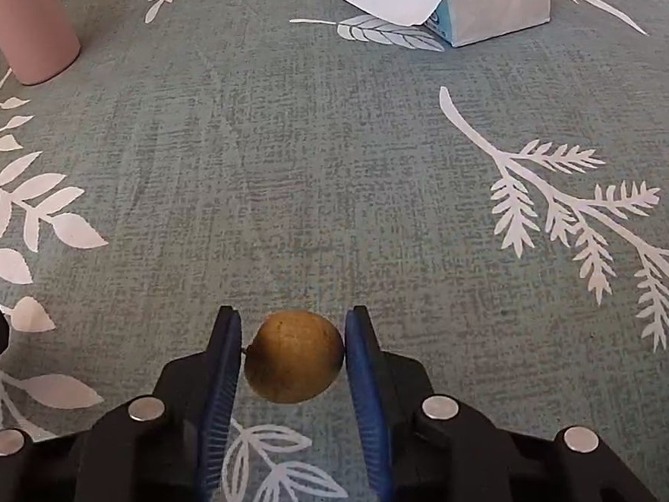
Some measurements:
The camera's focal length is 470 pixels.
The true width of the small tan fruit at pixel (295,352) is 2.4 cm.
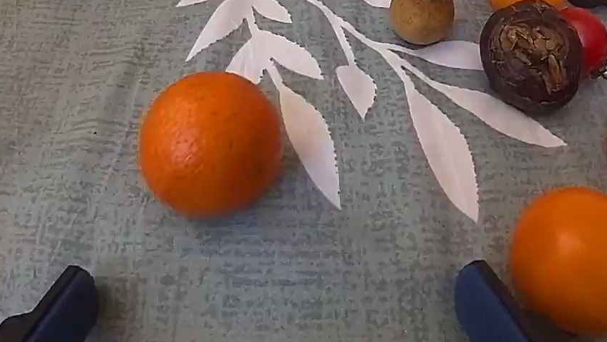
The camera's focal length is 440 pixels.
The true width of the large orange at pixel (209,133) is 3.7 cm.
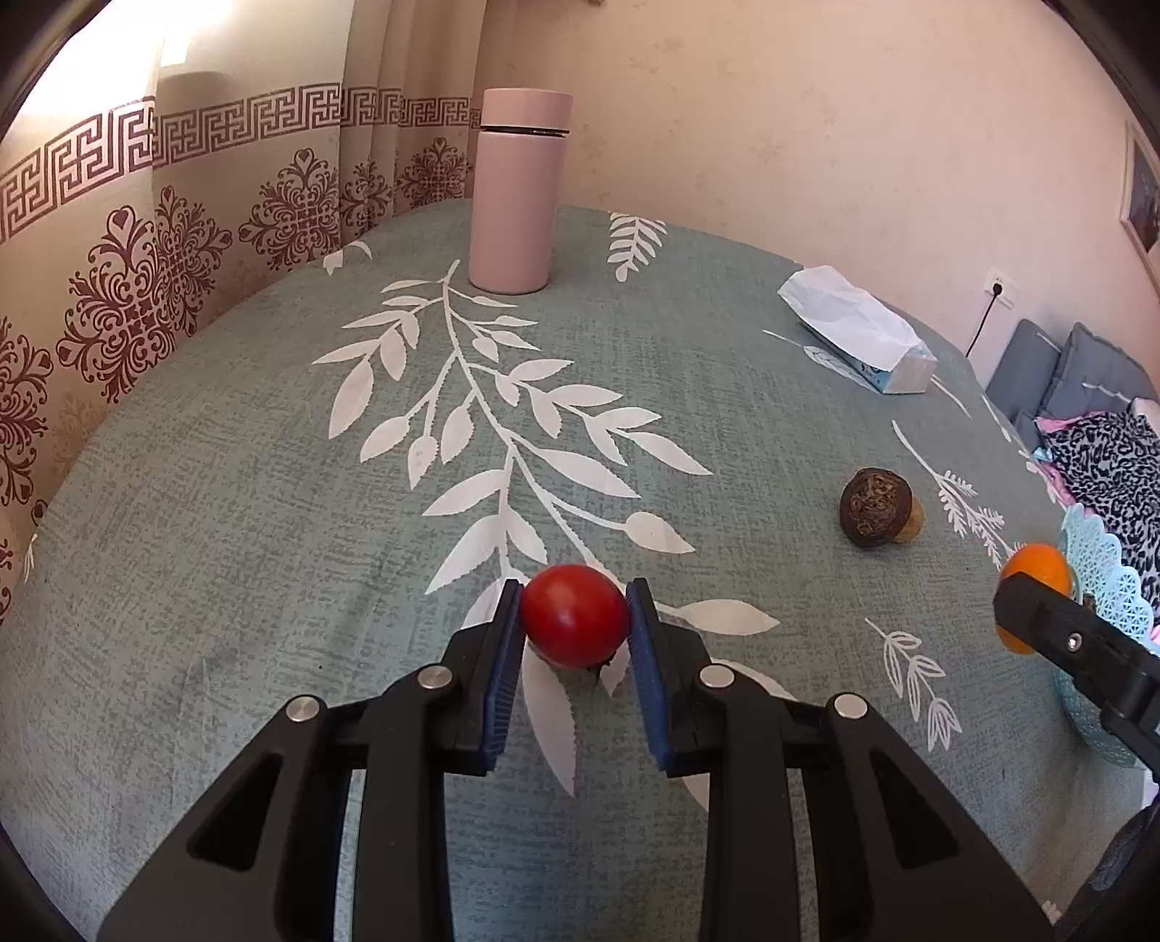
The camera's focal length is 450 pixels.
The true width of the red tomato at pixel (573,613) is 2.9 cm.
